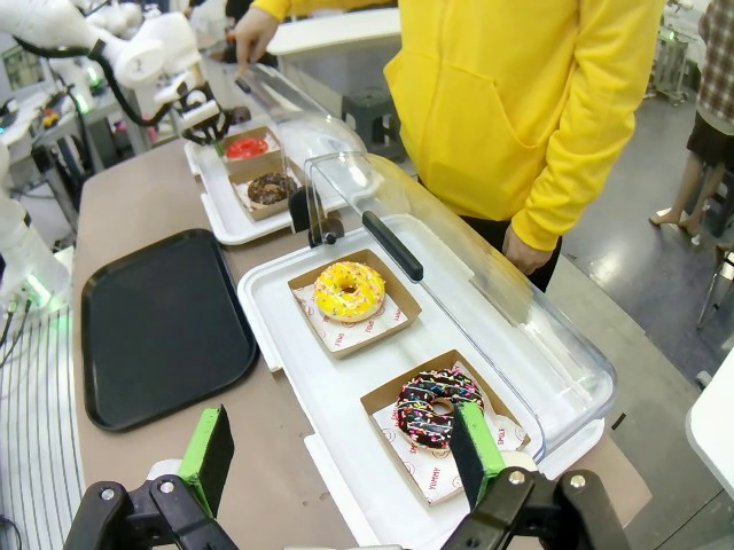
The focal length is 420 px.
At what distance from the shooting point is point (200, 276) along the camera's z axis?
632 mm

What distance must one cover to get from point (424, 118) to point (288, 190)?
28.0 cm

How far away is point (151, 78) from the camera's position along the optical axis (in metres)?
0.663

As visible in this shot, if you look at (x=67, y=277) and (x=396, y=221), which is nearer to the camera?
(x=396, y=221)

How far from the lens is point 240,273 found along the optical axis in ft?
2.070

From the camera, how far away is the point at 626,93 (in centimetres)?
38.0

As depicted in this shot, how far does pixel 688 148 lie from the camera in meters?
1.604

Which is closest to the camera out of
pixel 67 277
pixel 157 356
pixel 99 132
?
pixel 157 356

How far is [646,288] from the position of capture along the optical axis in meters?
1.581

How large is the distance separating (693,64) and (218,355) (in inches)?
207.13

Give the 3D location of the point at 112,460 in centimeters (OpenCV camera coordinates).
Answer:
(-31.8, 22.1, 41.8)

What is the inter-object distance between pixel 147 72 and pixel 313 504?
0.774 metres

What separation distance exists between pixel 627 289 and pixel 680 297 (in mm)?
295

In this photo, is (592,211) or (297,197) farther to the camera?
(592,211)

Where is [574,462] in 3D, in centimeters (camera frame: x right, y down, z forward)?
(21.9, 19.0, 37.6)

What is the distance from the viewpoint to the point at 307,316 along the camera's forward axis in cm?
53.9

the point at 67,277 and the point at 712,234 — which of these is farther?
the point at 712,234

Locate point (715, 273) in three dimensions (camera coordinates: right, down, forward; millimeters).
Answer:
(1773, -50, 1593)

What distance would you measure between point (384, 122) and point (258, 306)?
2.240 m

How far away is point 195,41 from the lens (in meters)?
0.696

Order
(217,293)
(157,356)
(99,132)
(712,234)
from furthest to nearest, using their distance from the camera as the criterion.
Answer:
(99,132)
(712,234)
(217,293)
(157,356)

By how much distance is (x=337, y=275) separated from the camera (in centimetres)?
55.8

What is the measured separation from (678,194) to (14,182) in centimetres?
356.0
